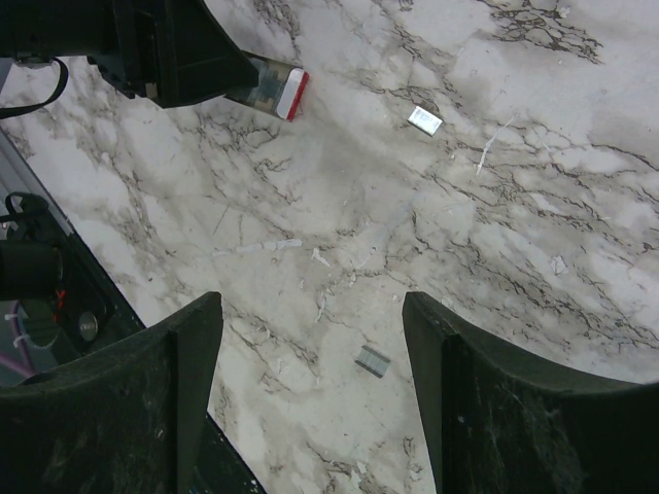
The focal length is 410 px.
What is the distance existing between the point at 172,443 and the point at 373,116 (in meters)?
0.243

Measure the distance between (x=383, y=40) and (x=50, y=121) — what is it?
0.404 metres

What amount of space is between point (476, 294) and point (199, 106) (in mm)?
281

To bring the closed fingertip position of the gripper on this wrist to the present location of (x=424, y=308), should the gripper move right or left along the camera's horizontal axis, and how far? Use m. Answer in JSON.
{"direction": "right", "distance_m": 0.035}

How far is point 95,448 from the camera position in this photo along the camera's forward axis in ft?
0.216

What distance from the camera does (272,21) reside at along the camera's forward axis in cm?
32.5

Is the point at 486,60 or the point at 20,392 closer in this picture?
the point at 20,392

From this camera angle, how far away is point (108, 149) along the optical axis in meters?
0.416

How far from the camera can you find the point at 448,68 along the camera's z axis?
0.860 feet

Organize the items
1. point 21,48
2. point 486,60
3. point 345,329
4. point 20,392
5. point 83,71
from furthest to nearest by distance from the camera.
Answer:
point 83,71 → point 345,329 → point 486,60 → point 21,48 → point 20,392

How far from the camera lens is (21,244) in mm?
405

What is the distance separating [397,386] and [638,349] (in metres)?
0.140

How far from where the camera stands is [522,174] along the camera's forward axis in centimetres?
24.2

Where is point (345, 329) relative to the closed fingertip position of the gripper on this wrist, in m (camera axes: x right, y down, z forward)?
(0.017, 0.040, 0.144)

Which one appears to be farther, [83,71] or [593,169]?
[83,71]

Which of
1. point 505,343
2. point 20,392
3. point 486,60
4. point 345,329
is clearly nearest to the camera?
point 20,392

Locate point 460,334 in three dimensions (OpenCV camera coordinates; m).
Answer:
(0.031, 0.021, 0.098)

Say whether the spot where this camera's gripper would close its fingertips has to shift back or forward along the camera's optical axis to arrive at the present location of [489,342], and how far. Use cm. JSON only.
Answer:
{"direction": "back", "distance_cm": 5.5}

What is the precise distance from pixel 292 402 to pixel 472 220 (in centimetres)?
19.0

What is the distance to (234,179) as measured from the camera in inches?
13.42

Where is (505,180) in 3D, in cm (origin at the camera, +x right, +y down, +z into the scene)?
(10.6, -4.2, 24.7)

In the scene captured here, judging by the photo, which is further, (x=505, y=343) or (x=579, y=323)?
(x=579, y=323)

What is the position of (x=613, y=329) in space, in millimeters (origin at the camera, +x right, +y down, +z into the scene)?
(155, 45, 221)

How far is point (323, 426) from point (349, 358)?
5.7cm

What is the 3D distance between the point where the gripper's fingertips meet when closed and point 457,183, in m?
0.153

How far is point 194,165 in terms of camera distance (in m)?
0.361

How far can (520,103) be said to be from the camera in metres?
0.243
